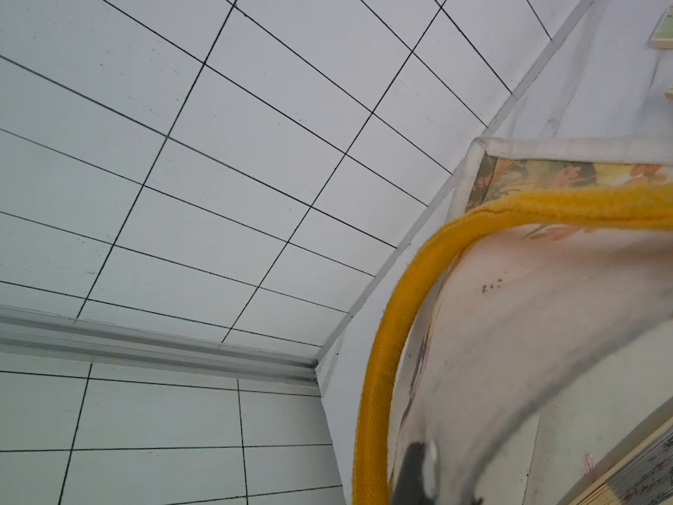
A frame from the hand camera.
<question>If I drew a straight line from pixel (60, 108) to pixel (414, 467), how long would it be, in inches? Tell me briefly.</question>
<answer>The distance of pixel (60, 108) from pixel (414, 467) is about 16.8 inches.</answer>
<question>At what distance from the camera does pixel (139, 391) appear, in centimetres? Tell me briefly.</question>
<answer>The distance from the camera to pixel (139, 391) is 51.4 centimetres.</answer>
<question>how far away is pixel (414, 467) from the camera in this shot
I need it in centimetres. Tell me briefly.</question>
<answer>The estimated depth of pixel (414, 467) from the camera is 7.6 centimetres.</answer>
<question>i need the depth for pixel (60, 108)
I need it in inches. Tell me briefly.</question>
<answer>Pixel (60, 108) lies at roughly 15.3 inches from the camera.</answer>
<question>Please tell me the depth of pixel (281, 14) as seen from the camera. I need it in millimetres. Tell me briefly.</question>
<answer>Relative to the camera, pixel (281, 14) sits at a depth of 376 millimetres.</answer>
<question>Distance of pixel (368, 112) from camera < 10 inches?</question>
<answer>Nope.</answer>
